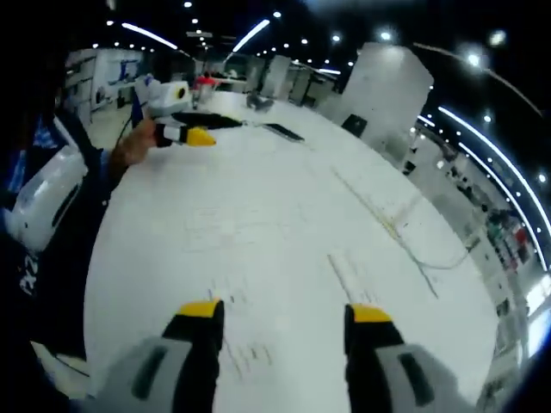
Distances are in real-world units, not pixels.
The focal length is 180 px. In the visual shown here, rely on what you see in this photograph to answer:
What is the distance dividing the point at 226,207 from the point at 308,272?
0.157 meters

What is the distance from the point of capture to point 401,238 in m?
0.376

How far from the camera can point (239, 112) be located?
74.2 cm

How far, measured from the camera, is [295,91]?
15.081 feet

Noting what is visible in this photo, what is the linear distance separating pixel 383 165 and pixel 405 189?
0.725 feet

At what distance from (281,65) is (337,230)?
6413 mm

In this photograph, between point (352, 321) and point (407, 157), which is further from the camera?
point (407, 157)

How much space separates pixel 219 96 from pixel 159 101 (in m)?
1.044

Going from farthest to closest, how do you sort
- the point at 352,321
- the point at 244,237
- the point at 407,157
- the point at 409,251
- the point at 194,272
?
the point at 407,157 → the point at 409,251 → the point at 244,237 → the point at 194,272 → the point at 352,321

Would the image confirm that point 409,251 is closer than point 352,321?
No

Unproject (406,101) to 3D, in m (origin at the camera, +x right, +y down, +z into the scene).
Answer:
(2.452, -2.293, 2.356)

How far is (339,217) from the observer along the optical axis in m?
0.352

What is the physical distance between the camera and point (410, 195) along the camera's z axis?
65.7cm

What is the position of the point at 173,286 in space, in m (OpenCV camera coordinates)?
(-0.119, 0.075, 0.165)

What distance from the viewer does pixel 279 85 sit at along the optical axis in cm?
483.2

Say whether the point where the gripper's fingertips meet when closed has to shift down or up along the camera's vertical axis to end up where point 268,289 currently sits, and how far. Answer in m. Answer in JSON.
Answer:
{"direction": "down", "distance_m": 0.028}

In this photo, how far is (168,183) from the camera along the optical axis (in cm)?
27.3

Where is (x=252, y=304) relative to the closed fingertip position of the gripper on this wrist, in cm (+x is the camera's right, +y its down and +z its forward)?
(-4.3, 3.9, 5.6)

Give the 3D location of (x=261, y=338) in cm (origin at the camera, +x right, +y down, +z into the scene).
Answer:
(-2.1, 12.4, 15.8)

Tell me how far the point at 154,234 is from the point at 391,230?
47.8 centimetres

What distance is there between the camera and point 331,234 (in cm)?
30.6

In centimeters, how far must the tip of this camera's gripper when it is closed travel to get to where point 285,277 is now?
9.6

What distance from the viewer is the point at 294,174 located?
420 mm

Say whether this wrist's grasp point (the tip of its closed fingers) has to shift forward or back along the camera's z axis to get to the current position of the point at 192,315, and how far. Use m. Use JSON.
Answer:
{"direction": "back", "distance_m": 0.049}

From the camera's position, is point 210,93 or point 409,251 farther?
point 210,93

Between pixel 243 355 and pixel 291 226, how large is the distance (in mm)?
202

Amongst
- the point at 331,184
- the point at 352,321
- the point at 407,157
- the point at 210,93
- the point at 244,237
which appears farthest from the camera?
the point at 407,157
